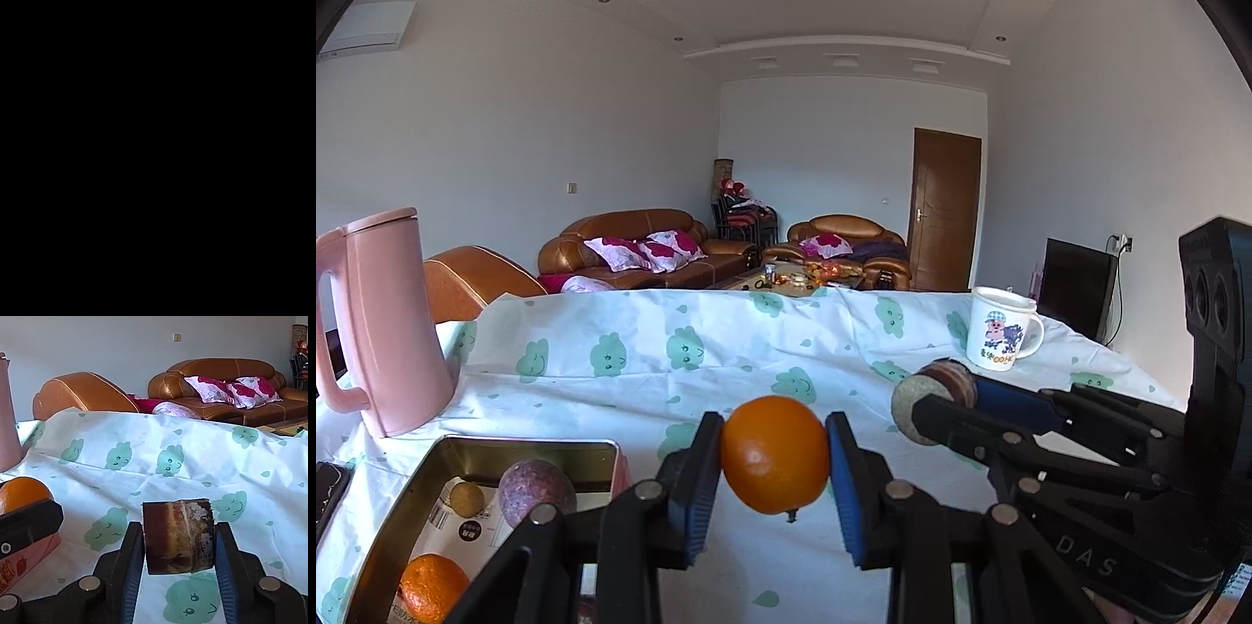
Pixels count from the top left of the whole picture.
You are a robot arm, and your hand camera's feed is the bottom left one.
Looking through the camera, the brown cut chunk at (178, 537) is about eleven centimetres away.
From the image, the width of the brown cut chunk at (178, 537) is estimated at three centimetres.
